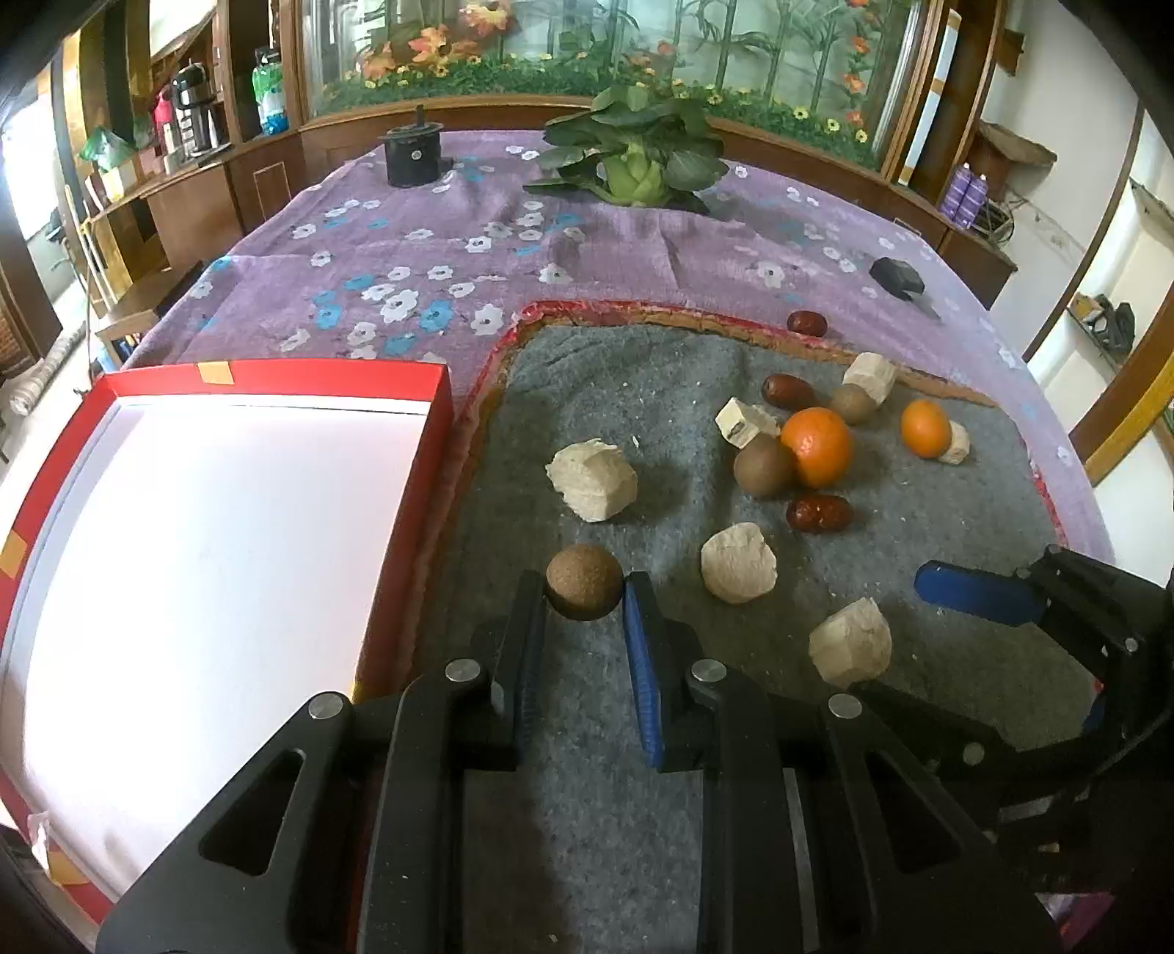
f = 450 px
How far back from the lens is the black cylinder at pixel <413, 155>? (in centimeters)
Approx. 34.1cm
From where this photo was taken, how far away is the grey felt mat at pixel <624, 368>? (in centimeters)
Approx. 21.2cm
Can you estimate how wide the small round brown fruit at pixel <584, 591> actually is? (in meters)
Approx. 0.020m
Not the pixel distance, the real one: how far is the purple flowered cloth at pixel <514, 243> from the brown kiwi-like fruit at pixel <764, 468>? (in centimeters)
Approx. 23.8cm
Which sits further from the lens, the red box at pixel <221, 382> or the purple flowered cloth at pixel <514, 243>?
The purple flowered cloth
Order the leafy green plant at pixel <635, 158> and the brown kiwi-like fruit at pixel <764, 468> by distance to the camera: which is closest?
The brown kiwi-like fruit
